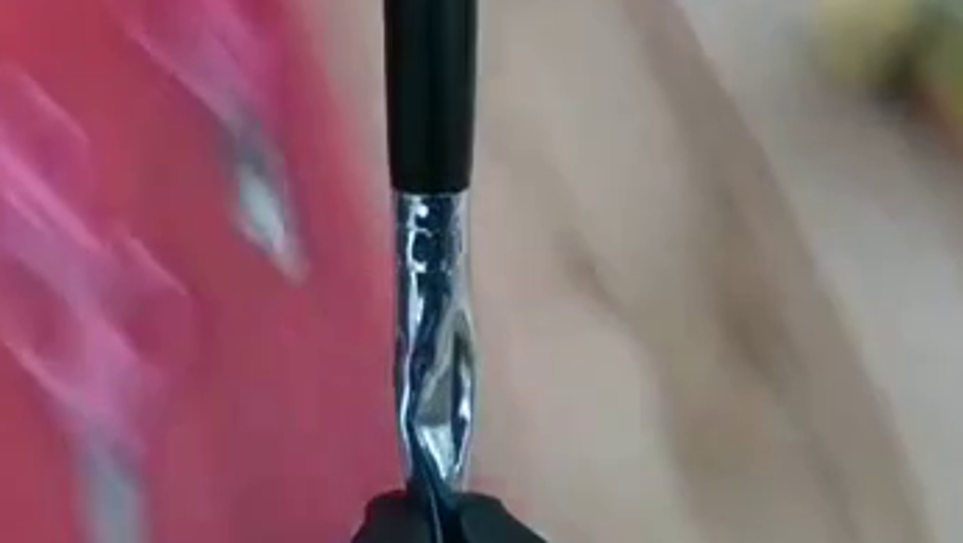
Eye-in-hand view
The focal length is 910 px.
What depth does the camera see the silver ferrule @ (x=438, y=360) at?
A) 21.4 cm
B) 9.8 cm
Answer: B)
